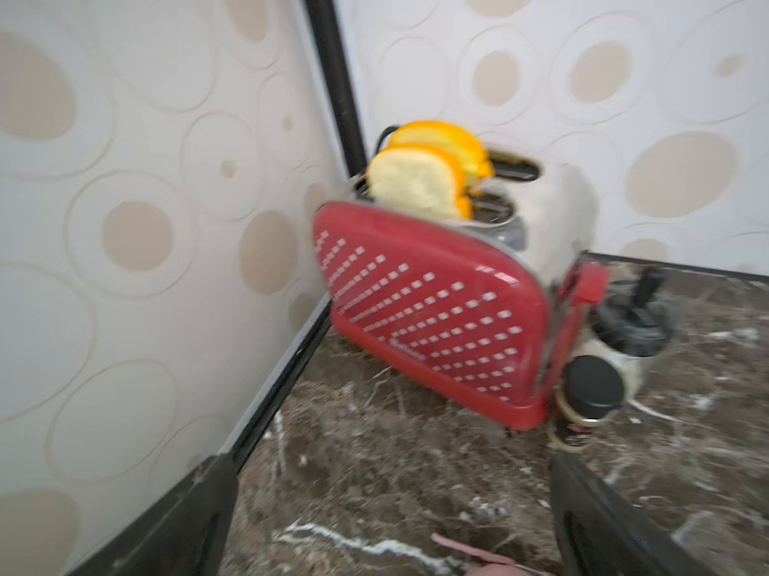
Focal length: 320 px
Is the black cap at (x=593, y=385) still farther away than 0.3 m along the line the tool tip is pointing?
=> no
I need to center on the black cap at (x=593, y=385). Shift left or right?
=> From what I can see, right.
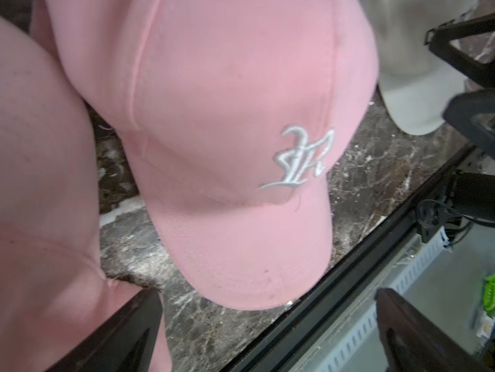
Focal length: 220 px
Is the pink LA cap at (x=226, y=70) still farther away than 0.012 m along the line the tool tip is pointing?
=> yes
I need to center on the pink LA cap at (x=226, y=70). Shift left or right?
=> From what I can see, left.
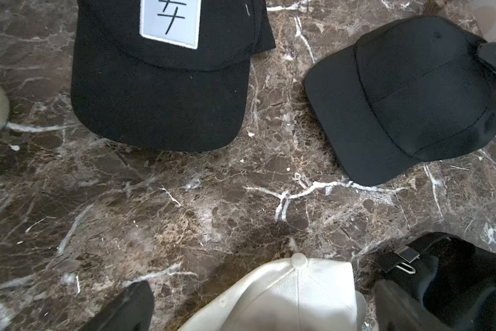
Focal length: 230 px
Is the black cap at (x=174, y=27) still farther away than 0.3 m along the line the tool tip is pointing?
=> no
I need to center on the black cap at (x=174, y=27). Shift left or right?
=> From what I can see, left.
